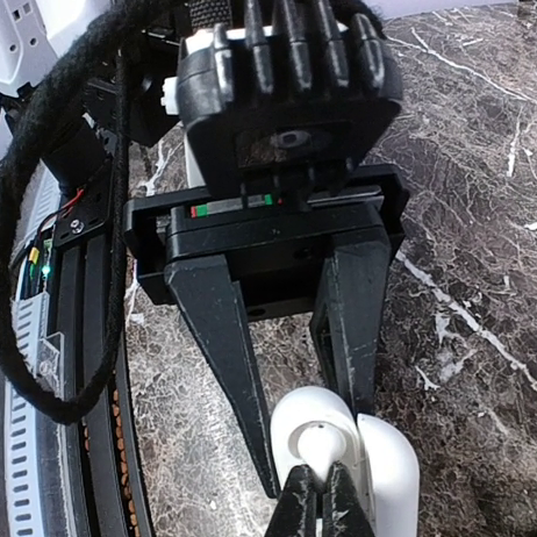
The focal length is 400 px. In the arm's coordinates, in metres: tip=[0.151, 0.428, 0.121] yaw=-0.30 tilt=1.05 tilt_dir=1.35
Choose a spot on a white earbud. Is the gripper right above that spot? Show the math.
White earbud: at (316, 441)
Going straight down, the gripper lands at: (349, 501)
Gap right in the image ≈ 0.001 m
Gap up in the image ≈ 0.010 m
Image right, in the arm's axes = (cos(yaw), sin(yaw)) = (cos(-0.30), sin(-0.30)) = (0.955, -0.296)
Image up, in the arm's axes = (-sin(yaw), cos(yaw)) = (0.296, 0.955)
Move = gap right × image right + gap up × image up = 0.001 × (0.955, -0.296) + 0.010 × (0.296, 0.955) = (0.004, 0.009) m
Target = tip + move = (0.151, 0.428) + (0.004, 0.009) = (0.155, 0.437) m
Distance to move = √(0.004² + 0.009²) = 0.010 m
Lined up (within 0.02 m)? 0.010 < 0.02, so yes
